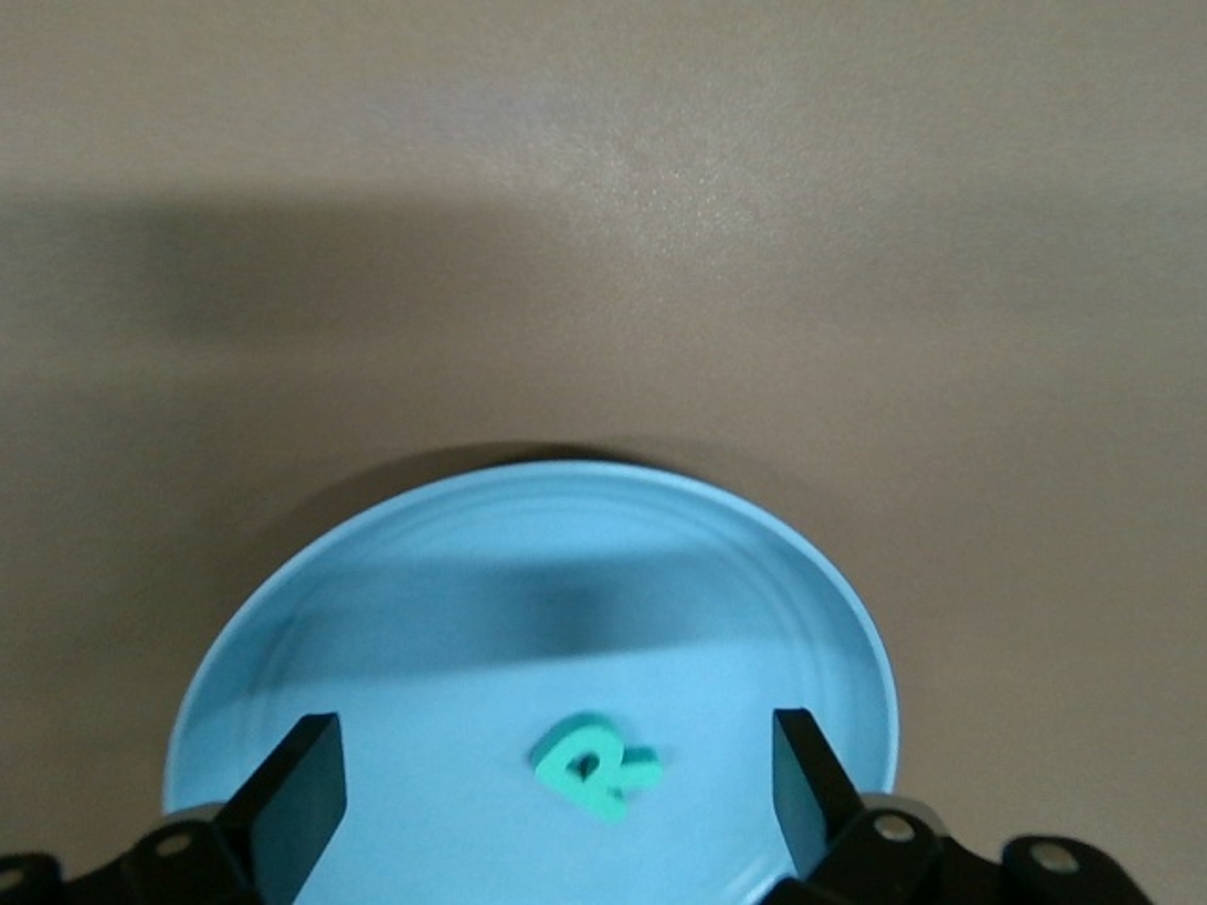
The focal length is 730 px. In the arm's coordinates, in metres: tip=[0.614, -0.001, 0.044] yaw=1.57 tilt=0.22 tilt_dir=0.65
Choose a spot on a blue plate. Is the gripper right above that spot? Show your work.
Blue plate: at (496, 604)
Going straight down, the gripper lands at: (547, 627)
Gap right in the picture ≈ -0.013 m
Gap up in the picture ≈ 0.008 m
Picture right, in the arm's axes = (cos(yaw), sin(yaw)) = (cos(1.57), sin(1.57)) = (0.001, 1.000)
Picture up, in the arm's axes = (-sin(yaw), cos(yaw)) = (-1.000, 0.001)
Move = gap right × picture right + gap up × picture up = -0.013 × (0.001, 1.000) + 0.008 × (-1.000, 0.001) = (-0.008, -0.013) m
Goal = tip + move = (0.614, -0.001) + (-0.008, -0.013) = (0.606, -0.014) m
Length of the move = √((-0.008)² + (-0.013)²) = 0.015 m
Lined up (within 0.02 m)? 0.015 < 0.02, so yes
